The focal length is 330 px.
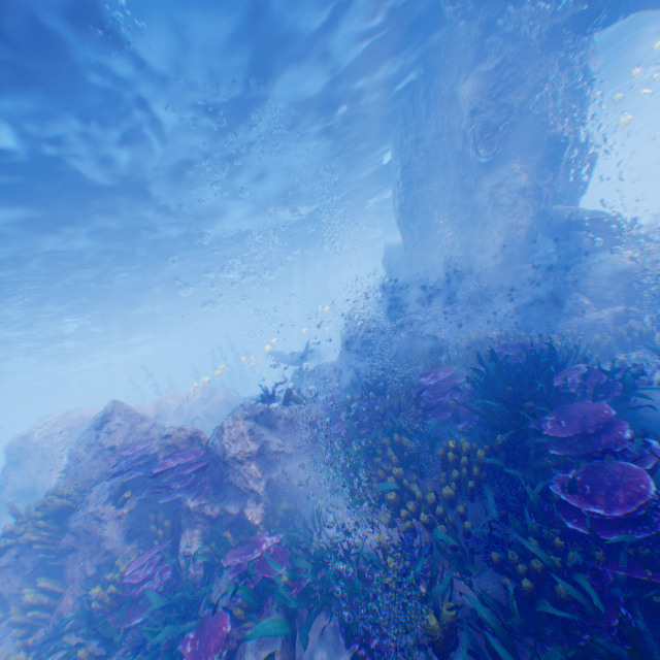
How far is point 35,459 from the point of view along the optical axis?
16.0 meters

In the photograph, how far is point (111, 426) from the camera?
32.4ft

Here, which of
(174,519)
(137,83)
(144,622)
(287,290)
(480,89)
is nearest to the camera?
(144,622)

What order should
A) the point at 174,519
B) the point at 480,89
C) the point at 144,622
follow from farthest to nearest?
1. the point at 480,89
2. the point at 174,519
3. the point at 144,622

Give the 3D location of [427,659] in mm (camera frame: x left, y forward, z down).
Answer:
(-1184, 4008, 4002)

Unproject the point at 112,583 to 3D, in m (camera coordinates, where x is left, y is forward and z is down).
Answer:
(4.26, 6.47, 4.96)

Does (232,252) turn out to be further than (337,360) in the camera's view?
Yes

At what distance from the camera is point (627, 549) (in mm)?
4031

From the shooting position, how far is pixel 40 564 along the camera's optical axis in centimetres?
806

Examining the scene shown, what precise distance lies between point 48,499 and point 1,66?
1037 centimetres

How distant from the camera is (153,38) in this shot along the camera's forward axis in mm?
8312

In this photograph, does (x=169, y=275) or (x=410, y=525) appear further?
(x=169, y=275)

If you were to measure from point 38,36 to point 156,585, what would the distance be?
1197 cm

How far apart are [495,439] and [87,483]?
10.6 meters

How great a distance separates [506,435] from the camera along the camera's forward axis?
5.81 meters

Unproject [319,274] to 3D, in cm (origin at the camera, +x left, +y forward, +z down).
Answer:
(168, 5122, -856)

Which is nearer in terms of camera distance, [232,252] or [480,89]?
[480,89]

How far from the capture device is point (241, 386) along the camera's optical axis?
122 feet

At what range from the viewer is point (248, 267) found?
31703 millimetres

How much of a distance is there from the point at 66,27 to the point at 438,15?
11.0 metres

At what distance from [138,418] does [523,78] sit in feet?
56.0

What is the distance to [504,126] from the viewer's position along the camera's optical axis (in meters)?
11.8

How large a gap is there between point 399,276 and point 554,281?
10.0m
